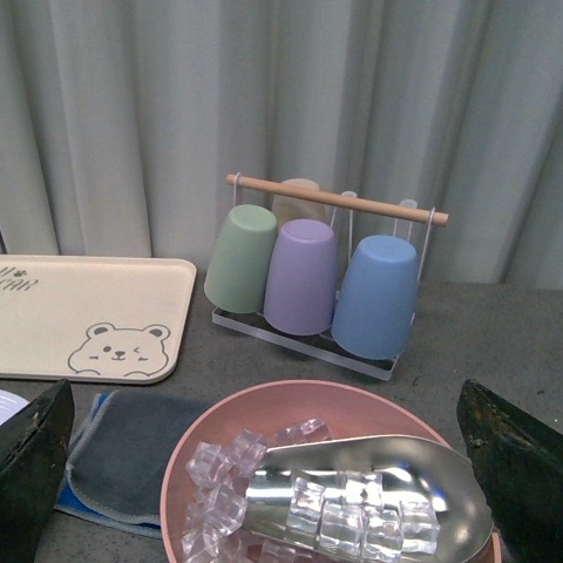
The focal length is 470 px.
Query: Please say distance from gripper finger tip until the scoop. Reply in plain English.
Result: About 0.237 meters straight-line.
